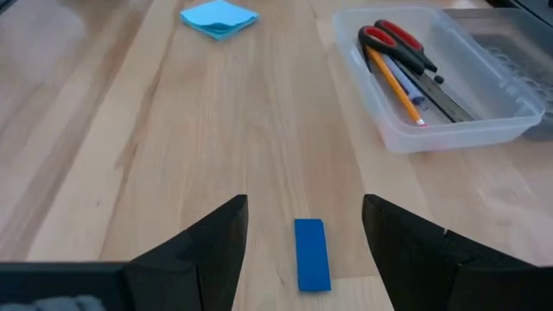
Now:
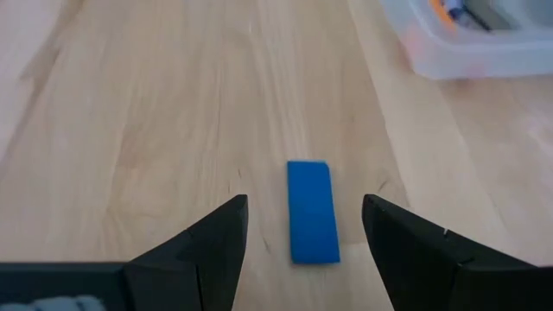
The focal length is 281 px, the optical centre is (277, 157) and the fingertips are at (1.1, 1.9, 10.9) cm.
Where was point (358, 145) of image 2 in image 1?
[345, 206]
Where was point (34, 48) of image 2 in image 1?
[121, 145]
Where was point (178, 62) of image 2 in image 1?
[216, 148]
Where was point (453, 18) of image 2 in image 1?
[416, 107]
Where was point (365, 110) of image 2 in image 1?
[350, 179]
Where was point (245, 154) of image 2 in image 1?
[265, 216]
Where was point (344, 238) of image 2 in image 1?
[334, 274]
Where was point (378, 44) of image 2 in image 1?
[360, 128]
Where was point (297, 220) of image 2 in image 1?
[302, 261]
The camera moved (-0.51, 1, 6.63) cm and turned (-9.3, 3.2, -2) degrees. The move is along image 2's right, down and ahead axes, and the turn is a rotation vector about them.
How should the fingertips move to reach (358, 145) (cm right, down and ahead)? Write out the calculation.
In image 1: (345, 206)
Lens distortion: small
Without the rotation = (345, 206) rotated by (9.3, -3.2, 2) degrees = (327, 162)
Shift in x = 327 - 358 = -31 px
Pixels from centre = 327 - 277 = 50 px
Depth = (focal length · move right - pixels from centre · move ahead) / shift = (281 · (-0.51) - 50 · 6.63) / (-31) = (-143.31 - 331.5) / (-31) = -474.81 / (-31) = 15.3 cm
Right of the camera = (x - centre x) · depth / focal length = (358 - 277) · 15.3 / 281 = 4.4 cm
Down from the camera = (y - centre y) · depth / focal length = (145 - 157) · 15.3 / 281 = -0.7 cm
Offset = (right, down, depth) - fingertips = (4.4, -0.7, 15.3) - (1.1, 1.9, 10.9) = (3.3, -2.6, 4.4) cm
Between the fingers? no
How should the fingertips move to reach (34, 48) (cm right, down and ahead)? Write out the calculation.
In image 1: (121, 145)
Lens distortion: small
Without the rotation = (121, 145) rotated by (9.3, -3.2, 2) degrees = (97, 91)
Shift in x = 97 - 34 = 63 px
Pixels from centre = 97 - 277 = -180 px
Depth = (focal length · move right - pixels from centre · move ahead) / shift = (281 · (-0.51) - (-180) · 6.63) / 63 = (-143.31 - (-1193.4)) / 63 = 1050.09 / 63 = 16.7 cm
Right of the camera ≈ -14.7 cm
Down from the camera ≈ -6.5 cm
Offset = (right, down, depth) - fingertips = (-14.7, -6.5, 16.7) - (1.1, 1.9, 10.9) = (-15.8, -8.4, 5.8) cm
Between the fingers? no
